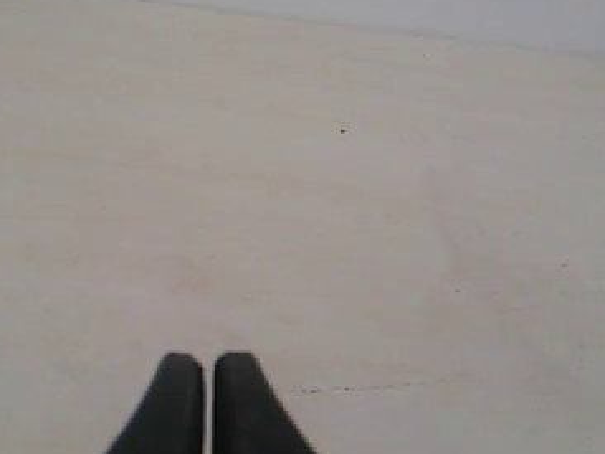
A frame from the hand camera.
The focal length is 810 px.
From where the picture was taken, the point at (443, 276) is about 442 millimeters away.
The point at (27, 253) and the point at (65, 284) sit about 31 millimeters from each other.
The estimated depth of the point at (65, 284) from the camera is 384 millimeters.
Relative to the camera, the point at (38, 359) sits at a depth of 345 millimeters.
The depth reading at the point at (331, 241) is 448 millimeters.
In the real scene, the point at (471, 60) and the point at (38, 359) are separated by 463 millimeters, point to point.
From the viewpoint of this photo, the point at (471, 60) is 681 millimeters away.
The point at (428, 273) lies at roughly 441 millimeters from the camera.
